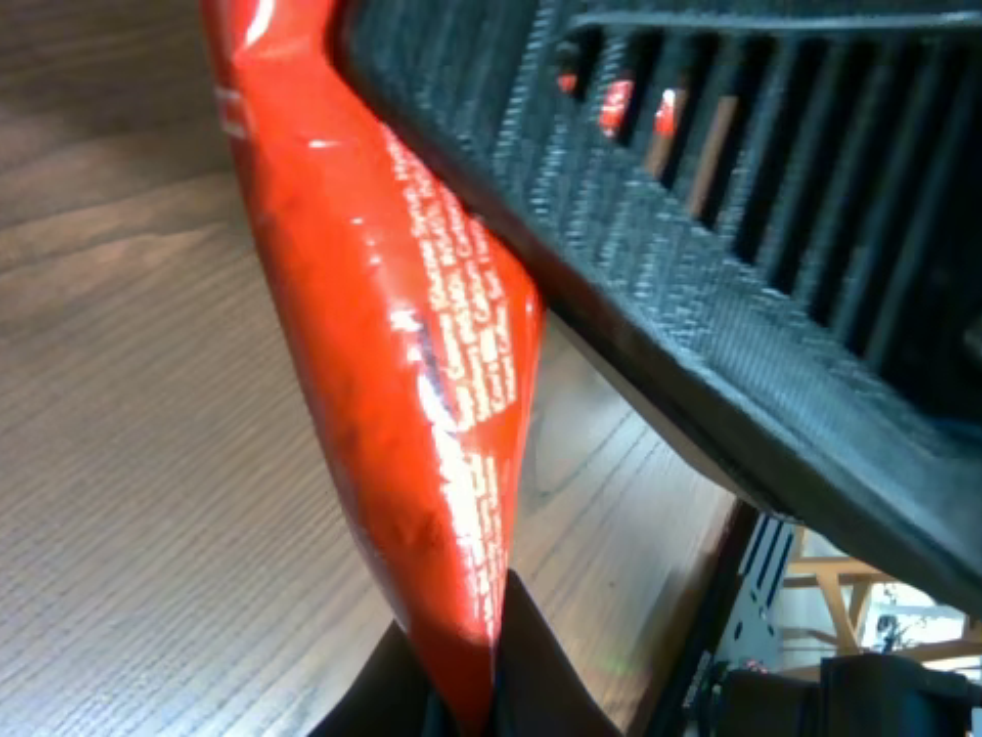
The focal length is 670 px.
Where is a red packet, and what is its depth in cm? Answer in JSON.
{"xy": [408, 306], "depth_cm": 5.5}
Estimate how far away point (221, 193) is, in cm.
29.3
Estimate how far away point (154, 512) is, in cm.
25.0
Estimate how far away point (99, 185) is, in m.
0.258
